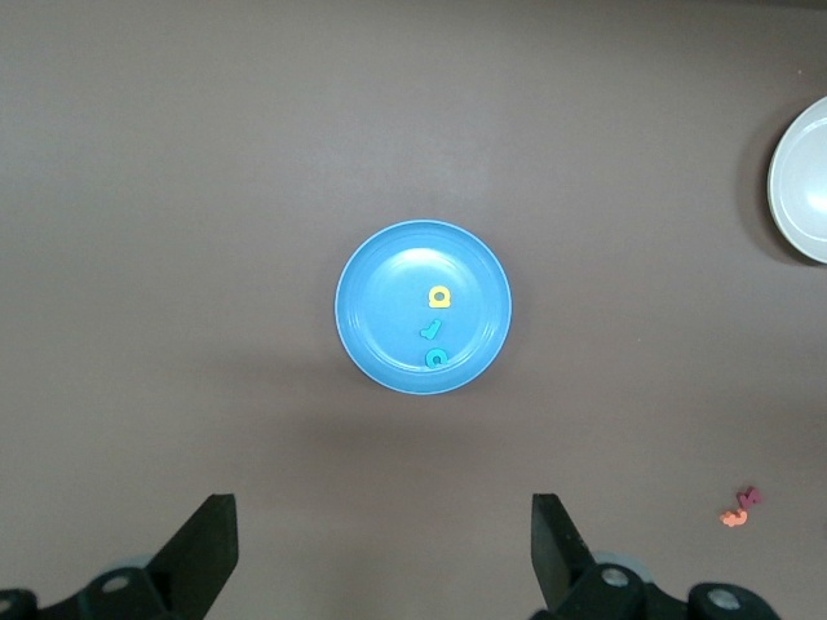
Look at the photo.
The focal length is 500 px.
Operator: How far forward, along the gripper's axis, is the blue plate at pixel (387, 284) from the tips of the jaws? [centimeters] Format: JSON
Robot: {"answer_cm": 41.6}
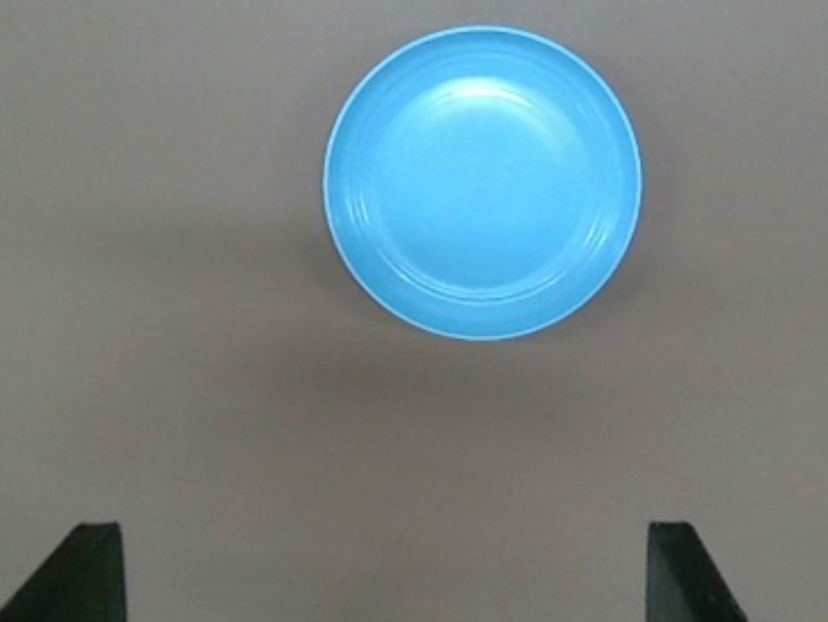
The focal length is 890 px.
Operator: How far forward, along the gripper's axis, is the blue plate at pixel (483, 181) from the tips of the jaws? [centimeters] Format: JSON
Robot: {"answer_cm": 41.0}
